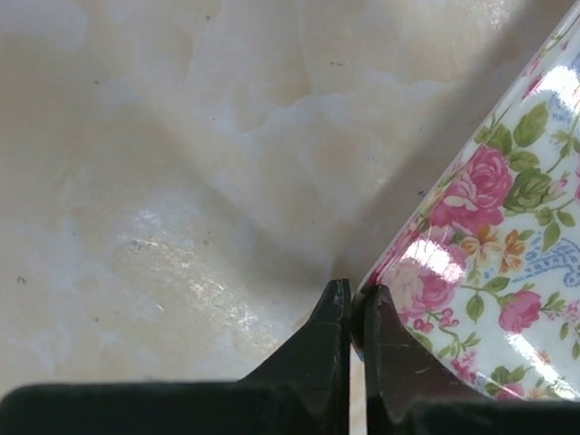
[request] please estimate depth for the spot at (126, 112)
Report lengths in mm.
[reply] 134 mm
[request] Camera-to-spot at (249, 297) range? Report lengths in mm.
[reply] 152 mm
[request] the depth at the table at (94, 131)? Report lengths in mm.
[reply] 136 mm
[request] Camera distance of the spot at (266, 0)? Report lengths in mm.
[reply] 124 mm
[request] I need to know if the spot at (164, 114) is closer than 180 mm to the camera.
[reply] yes
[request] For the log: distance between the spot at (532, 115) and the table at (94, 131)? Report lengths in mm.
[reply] 118 mm
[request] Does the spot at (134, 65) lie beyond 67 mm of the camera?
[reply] yes
